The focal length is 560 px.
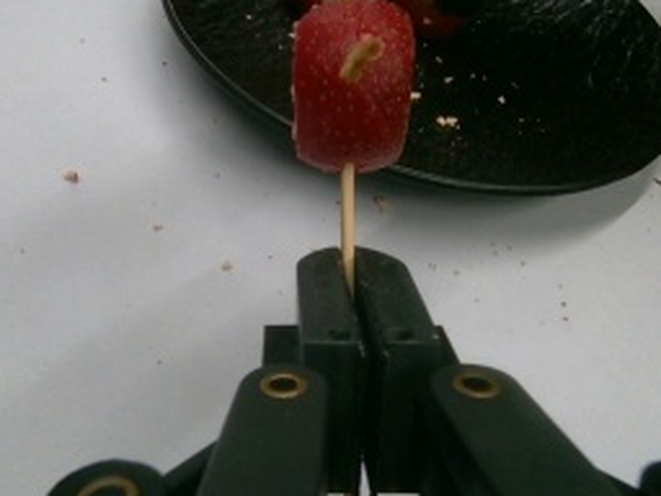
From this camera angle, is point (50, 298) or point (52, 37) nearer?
point (50, 298)

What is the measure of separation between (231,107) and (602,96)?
14.3 cm

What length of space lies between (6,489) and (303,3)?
0.630ft

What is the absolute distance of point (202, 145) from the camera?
0.611 feet

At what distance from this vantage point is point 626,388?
164 mm

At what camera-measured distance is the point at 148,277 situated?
0.152 metres

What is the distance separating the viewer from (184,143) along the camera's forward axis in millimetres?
185

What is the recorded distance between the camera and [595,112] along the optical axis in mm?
218

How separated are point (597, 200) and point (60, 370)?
0.613 ft

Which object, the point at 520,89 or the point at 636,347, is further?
the point at 520,89

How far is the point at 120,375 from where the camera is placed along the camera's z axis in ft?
0.441

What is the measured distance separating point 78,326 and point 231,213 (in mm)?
56

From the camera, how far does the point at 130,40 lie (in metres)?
0.211

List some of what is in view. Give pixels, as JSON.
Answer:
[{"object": "skewer", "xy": [344, 218]}]

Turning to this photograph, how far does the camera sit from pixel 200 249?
0.161 m

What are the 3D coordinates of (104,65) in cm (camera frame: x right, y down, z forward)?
(-8.3, -6.6, 20.0)

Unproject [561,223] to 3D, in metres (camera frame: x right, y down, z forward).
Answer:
(0.079, -0.008, 0.199)

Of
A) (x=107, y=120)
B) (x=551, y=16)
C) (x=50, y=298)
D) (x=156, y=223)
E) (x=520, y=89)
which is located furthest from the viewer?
(x=551, y=16)
